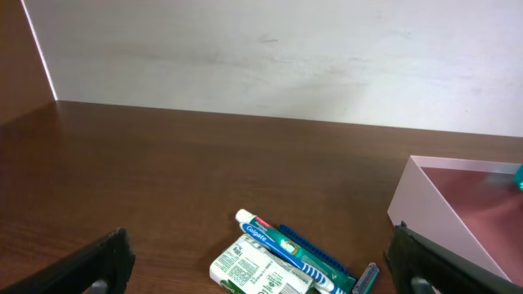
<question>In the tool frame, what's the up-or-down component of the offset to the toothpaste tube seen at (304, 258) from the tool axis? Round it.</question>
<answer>15 cm down relative to the gripper axis.</answer>
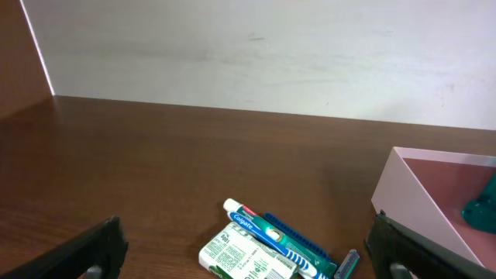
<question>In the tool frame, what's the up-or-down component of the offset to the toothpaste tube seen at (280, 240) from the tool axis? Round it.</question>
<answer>15 cm down relative to the gripper axis.</answer>
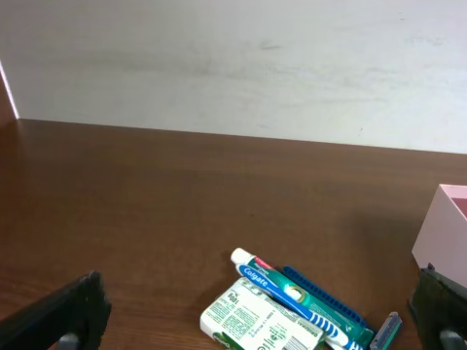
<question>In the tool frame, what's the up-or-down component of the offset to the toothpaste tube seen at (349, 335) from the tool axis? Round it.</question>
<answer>16 cm down relative to the gripper axis.</answer>
